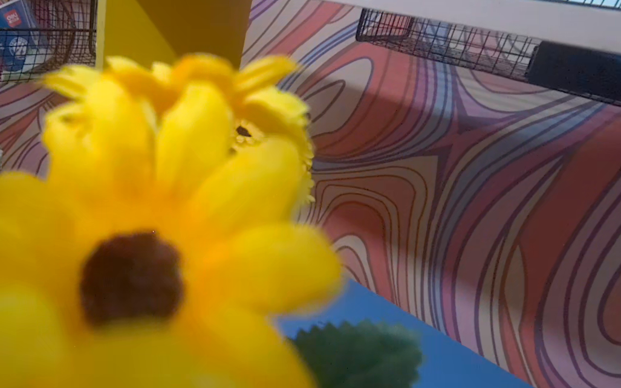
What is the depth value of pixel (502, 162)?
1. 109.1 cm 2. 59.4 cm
2. 59.4 cm
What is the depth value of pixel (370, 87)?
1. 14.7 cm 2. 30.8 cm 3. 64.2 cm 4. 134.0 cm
3. 64.2 cm
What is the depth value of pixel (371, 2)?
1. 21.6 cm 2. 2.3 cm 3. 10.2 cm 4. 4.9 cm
1. 21.6 cm
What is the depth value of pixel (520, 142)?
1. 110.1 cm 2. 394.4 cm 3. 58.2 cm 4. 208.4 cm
3. 58.2 cm
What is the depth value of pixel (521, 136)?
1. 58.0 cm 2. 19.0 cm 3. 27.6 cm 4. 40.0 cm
1. 58.0 cm
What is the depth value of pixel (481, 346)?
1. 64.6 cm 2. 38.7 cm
1. 64.6 cm
